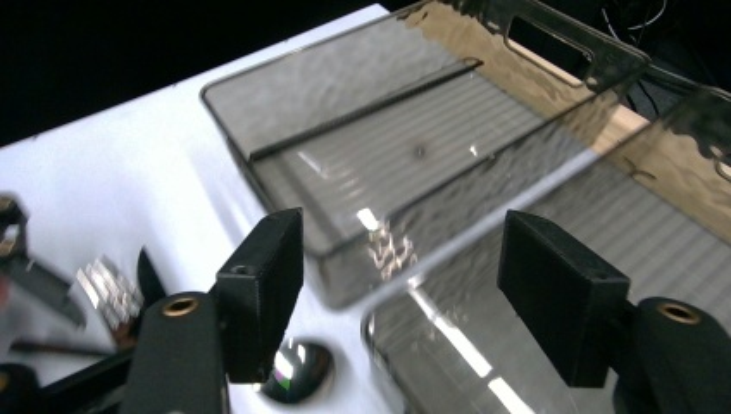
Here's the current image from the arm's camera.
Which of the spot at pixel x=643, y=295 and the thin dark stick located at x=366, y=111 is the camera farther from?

The thin dark stick located at x=366, y=111.

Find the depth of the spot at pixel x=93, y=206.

~28.7 cm.

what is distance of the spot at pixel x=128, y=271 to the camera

~25.2 cm.

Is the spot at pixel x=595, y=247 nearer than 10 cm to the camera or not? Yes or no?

No.

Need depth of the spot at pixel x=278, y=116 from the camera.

~29.3 cm.

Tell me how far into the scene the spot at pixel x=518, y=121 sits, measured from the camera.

~31.4 cm.

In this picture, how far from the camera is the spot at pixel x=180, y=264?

~25.5 cm.

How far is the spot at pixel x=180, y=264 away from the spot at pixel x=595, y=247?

~28.0 cm.

